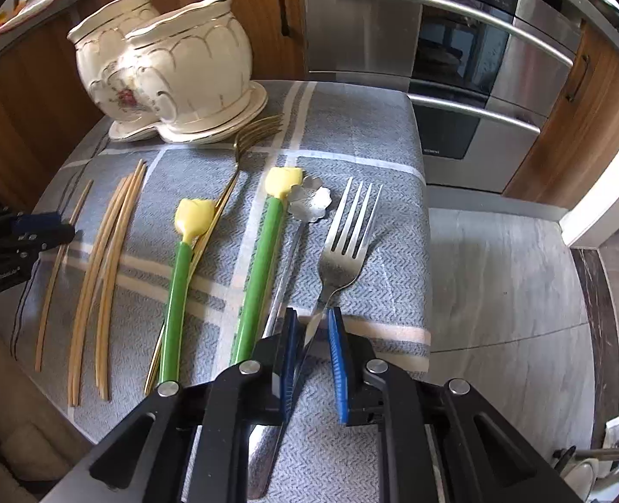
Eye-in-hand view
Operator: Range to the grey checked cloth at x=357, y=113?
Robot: 20.9 cm.
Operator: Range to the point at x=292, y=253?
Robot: 14.7 cm.
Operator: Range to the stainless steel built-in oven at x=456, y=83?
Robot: 39.8 cm.
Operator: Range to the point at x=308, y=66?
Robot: 41.3 cm.
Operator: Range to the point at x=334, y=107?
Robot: 21.4 cm.
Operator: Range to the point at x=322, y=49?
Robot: 37.9 cm.
